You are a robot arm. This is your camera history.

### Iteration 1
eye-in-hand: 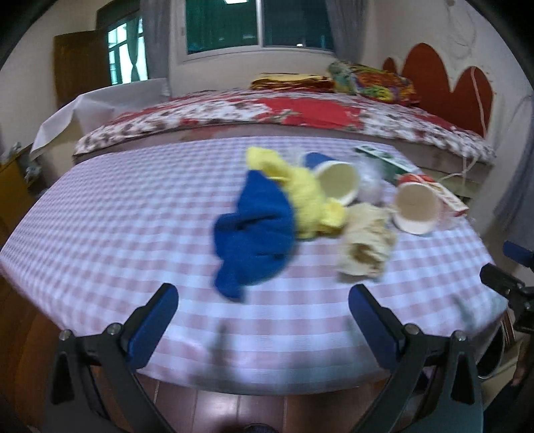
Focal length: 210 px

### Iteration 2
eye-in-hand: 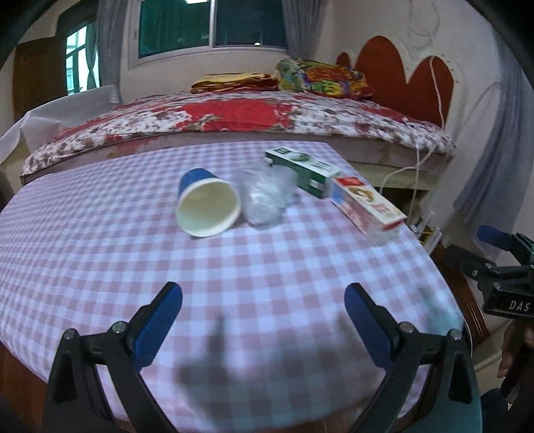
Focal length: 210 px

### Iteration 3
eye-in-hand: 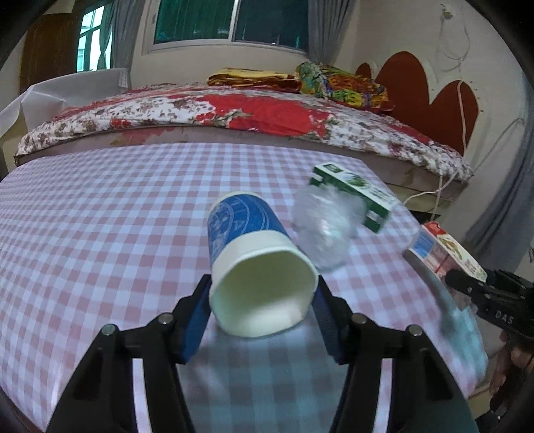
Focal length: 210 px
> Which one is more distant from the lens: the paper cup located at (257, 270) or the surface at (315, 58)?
surface at (315, 58)
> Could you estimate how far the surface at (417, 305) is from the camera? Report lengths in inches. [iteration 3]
6.3
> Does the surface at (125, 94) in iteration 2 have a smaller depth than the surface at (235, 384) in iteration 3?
No
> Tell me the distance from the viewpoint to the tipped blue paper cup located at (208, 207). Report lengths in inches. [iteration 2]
8.8
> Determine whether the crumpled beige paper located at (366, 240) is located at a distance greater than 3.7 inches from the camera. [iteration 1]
Yes
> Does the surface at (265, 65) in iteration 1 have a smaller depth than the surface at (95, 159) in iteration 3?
No
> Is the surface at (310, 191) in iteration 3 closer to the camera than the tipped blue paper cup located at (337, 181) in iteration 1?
Yes
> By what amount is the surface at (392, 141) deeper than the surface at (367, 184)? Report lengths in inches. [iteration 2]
8.0
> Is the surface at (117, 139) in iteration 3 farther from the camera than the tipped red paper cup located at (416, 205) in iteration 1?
Yes
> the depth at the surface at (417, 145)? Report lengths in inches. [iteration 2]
21.5
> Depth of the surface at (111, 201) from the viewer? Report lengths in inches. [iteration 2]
11.6
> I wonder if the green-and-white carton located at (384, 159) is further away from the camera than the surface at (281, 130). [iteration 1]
No
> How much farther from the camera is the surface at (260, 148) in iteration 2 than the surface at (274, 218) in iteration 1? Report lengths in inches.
10.7
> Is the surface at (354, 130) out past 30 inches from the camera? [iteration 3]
No
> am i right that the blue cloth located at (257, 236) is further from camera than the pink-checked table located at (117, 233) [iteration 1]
No
